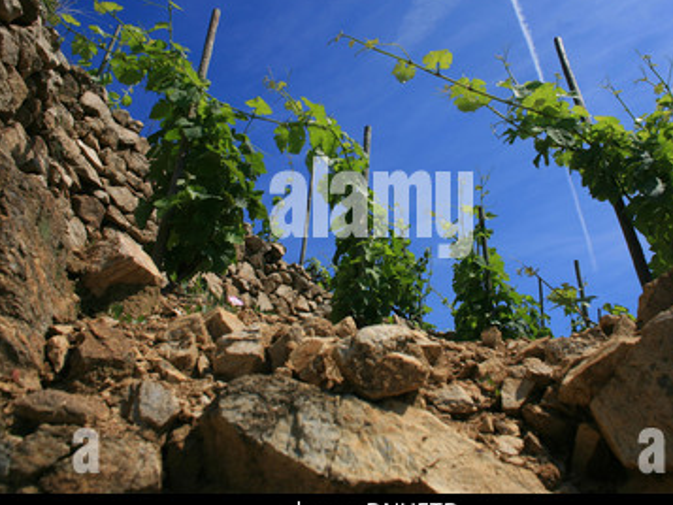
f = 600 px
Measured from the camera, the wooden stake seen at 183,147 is 3.4 meters away.
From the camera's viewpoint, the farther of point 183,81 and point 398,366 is point 183,81.
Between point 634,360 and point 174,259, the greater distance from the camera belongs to point 174,259.
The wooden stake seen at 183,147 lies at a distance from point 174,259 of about 0.6 meters.
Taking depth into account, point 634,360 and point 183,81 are 2.8 meters apart.
